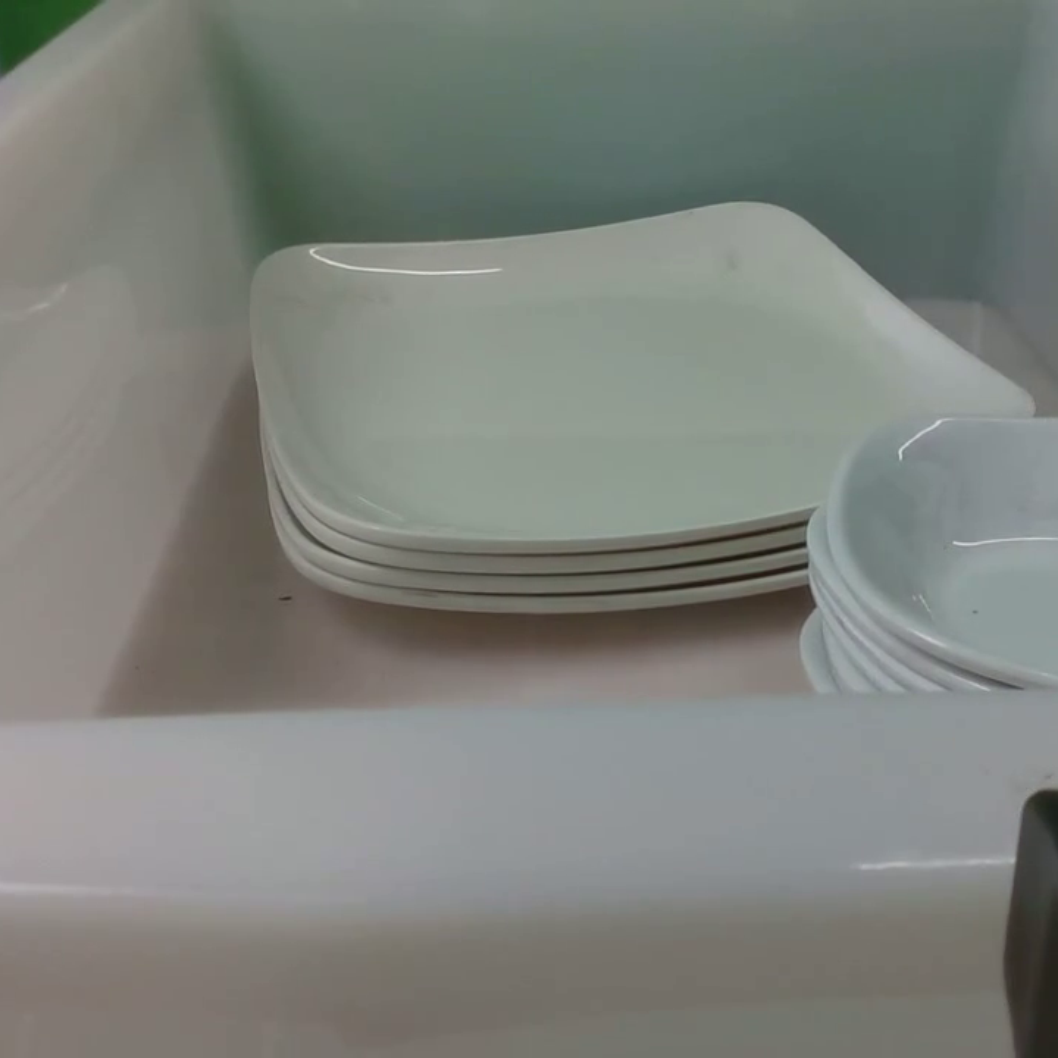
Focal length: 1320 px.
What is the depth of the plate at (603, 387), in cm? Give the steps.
Real size ≈ 23.4 cm
Edge pixels: (266, 417), (961, 349)
Size in pixels = √((961 - 266)² + (417 - 349)²) = 698 px
Depth = focal length × real size / size in pixels = 1320 × 23.4 / 698 = 44.3 cm
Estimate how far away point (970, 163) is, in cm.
58.0
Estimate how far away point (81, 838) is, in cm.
12.8
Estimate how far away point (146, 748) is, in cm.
13.7
